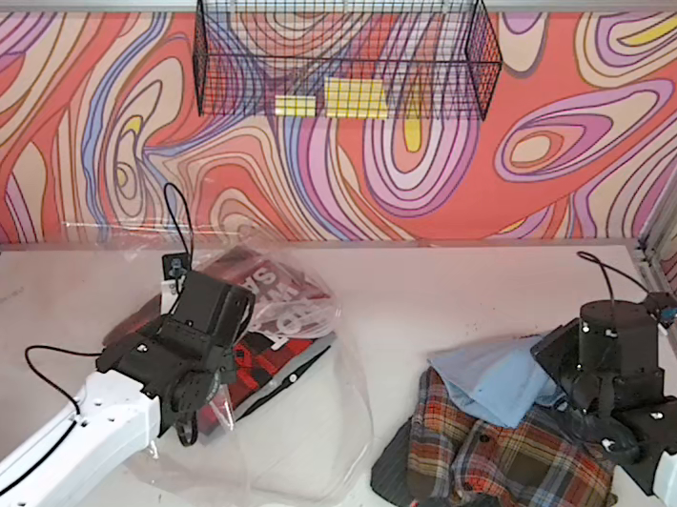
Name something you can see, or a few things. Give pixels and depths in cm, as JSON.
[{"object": "yellow sticky note blocks", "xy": [352, 98], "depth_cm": 84.0}]
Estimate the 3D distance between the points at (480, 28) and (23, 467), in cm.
75.7
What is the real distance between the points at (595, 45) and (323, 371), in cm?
61.4
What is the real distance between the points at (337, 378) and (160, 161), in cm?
45.5
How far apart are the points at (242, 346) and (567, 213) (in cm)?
64.2
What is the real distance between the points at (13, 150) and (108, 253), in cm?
22.7
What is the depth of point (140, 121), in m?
1.086
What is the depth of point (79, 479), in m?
0.507
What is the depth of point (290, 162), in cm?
114.7
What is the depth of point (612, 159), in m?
1.147
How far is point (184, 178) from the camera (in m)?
1.165
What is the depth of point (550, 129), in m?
1.104
